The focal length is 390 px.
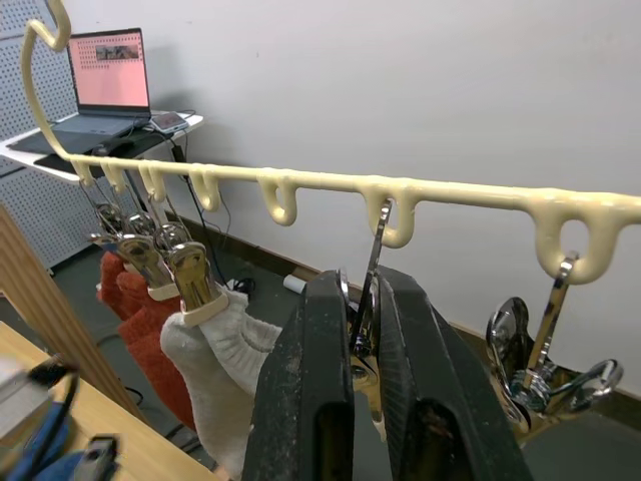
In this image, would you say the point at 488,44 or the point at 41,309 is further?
the point at 488,44

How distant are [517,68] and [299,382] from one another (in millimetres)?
751

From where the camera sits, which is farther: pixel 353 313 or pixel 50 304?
pixel 50 304

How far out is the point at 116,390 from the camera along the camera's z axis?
0.575m

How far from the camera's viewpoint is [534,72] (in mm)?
648

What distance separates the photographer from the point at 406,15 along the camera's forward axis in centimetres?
71.2

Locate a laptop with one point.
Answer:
[105,75]

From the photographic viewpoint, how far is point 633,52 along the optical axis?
566 millimetres

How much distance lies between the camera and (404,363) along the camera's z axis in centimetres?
6.6

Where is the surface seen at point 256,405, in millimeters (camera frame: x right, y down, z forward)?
(-10, 28, 64)

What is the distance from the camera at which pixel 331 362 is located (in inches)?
2.54

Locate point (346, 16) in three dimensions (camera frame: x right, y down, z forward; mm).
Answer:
(54, -439, 779)

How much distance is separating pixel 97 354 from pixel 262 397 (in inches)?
22.87

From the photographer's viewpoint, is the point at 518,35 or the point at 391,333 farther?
the point at 518,35

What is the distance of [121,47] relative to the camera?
1091 mm

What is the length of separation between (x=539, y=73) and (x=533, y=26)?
74 millimetres

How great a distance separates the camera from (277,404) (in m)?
0.061

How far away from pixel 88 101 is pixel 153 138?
0.419m

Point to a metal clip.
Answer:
(374, 257)
